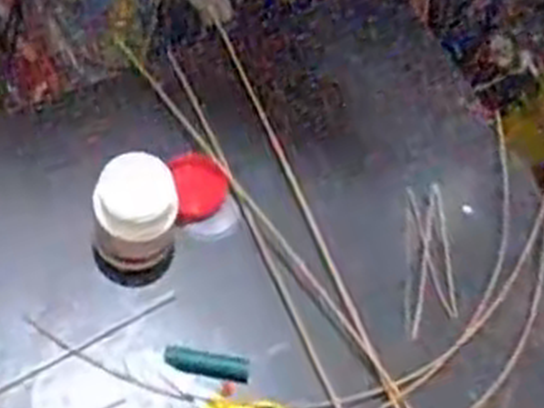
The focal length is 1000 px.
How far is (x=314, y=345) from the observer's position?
727 millimetres

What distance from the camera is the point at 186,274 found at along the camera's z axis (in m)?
0.735

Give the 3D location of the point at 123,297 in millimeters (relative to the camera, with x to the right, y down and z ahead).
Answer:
(-107, 67, 719)

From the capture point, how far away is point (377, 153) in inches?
31.47

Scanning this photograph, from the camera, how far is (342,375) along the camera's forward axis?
2.349 ft

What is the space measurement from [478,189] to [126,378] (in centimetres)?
30.9

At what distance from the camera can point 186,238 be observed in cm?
76.9

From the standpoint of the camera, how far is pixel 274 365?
2.352 feet

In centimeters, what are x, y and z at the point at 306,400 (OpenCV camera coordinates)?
(2.1, 13.4, 70.9)

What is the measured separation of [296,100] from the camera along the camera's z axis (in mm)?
830

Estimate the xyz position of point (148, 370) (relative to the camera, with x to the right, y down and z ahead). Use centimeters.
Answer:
(-8.7, 11.5, 69.9)

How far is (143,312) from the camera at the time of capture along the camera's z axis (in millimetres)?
719

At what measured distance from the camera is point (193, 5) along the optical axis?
0.884 metres

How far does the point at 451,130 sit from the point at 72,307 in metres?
0.326
